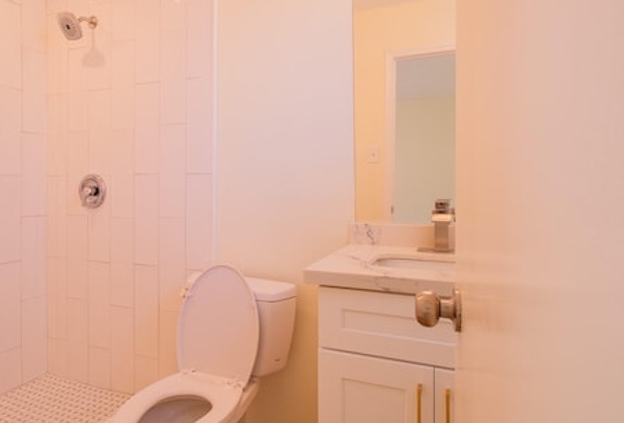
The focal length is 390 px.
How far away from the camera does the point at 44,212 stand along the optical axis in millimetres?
1946

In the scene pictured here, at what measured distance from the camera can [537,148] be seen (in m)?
0.28

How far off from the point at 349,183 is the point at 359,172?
0.06m

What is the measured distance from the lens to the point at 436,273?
3.74ft

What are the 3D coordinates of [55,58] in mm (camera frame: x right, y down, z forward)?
(-1334, -795, 1908)

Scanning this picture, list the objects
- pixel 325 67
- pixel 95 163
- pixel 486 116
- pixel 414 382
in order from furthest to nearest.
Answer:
pixel 95 163 > pixel 325 67 > pixel 414 382 > pixel 486 116

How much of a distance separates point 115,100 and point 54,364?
1.41m

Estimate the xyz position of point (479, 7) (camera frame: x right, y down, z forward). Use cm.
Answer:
(19, -23, 45)

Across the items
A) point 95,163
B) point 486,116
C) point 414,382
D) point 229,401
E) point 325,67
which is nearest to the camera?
point 486,116

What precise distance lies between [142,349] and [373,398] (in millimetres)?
1239

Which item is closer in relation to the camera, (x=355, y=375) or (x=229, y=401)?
(x=355, y=375)

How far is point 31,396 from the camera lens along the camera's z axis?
1.78 meters

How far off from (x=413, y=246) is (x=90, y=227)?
1.54 metres

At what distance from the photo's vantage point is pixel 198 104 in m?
1.69

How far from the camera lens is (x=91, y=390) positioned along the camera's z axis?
1.85 meters

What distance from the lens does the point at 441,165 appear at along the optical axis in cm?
144

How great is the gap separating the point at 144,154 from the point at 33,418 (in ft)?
4.10

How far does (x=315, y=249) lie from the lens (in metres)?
1.58

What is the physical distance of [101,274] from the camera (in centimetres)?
186

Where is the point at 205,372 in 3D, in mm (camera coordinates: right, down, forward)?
(-412, 612, 1468)

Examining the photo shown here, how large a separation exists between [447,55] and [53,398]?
2259 millimetres

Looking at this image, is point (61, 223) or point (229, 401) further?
point (61, 223)

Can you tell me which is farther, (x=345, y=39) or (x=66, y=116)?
(x=66, y=116)
